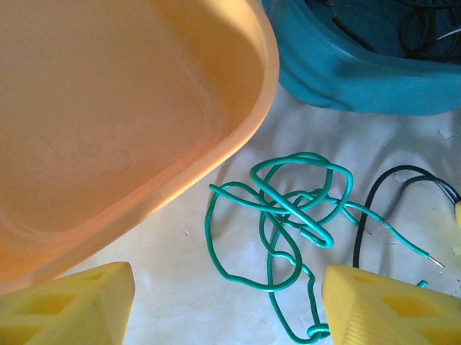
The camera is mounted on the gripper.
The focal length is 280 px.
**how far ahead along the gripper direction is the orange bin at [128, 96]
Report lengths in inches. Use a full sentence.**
Only counting the approach direction, the orange bin at [128, 96] is forward of the fingertip plane by 3.8 inches.

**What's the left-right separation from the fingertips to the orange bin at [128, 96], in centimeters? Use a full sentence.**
Compared with the fingertips, the orange bin at [128, 96] sits off to the side by 5.7 centimeters to the left.

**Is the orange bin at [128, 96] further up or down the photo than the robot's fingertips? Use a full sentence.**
In the photo, the orange bin at [128, 96] appears further up.

